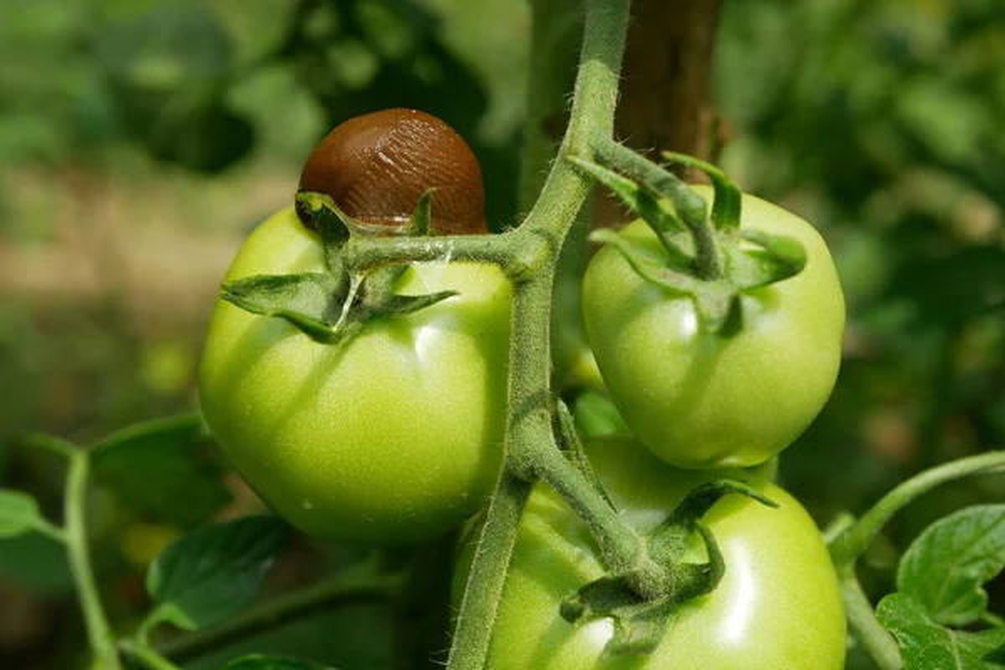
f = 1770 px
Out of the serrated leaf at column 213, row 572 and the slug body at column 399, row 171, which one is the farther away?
the serrated leaf
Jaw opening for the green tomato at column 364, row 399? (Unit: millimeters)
about 58mm
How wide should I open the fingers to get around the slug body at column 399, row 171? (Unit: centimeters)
about 2.3cm
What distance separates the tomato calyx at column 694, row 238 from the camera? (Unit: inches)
about 11.8in
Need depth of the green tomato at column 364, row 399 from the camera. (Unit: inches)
about 12.8in
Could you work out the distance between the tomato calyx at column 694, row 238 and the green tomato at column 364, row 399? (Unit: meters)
about 0.070m
